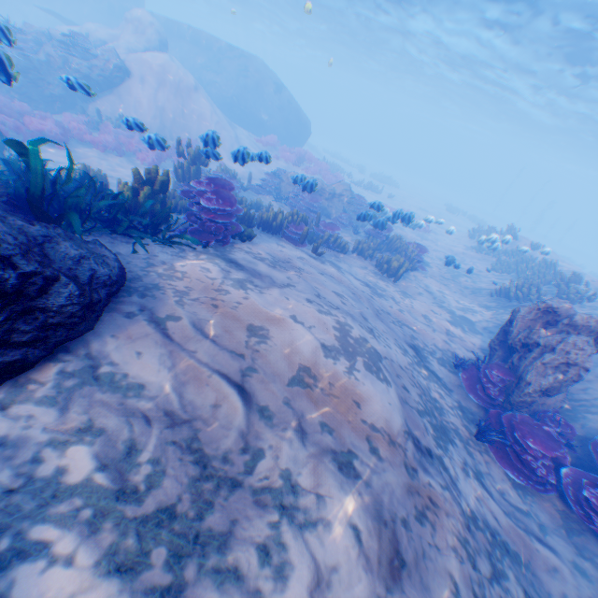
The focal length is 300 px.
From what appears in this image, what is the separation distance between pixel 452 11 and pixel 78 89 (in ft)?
82.5

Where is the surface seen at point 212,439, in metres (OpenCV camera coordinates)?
(-0.76, 1.24, 2.63)

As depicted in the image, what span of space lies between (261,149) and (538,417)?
825 inches

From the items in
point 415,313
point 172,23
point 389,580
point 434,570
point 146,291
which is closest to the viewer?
point 389,580

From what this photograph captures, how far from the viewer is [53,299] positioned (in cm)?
277

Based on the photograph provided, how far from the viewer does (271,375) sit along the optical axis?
137 inches

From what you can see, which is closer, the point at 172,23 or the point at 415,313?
the point at 415,313

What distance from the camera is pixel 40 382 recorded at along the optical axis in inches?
102

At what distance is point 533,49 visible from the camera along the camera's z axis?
20.8 meters

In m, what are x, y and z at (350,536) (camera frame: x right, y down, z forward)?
(0.43, 1.98, 2.49)

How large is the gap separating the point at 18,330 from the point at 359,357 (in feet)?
13.0

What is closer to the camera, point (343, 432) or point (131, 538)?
point (131, 538)

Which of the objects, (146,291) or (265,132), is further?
(265,132)

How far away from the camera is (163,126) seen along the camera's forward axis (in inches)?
644

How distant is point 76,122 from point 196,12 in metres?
69.9

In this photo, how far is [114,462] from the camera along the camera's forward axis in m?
2.28

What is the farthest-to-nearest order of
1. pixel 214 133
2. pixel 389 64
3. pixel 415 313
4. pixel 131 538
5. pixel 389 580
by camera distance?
pixel 389 64
pixel 415 313
pixel 214 133
pixel 389 580
pixel 131 538

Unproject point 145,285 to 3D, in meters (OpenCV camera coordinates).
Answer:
(-2.17, -0.19, 4.21)

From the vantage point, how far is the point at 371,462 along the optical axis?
3146mm

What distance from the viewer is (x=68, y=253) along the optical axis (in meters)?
3.40

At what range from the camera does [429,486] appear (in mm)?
3574

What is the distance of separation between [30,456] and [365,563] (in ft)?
8.77

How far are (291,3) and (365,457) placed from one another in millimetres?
43481
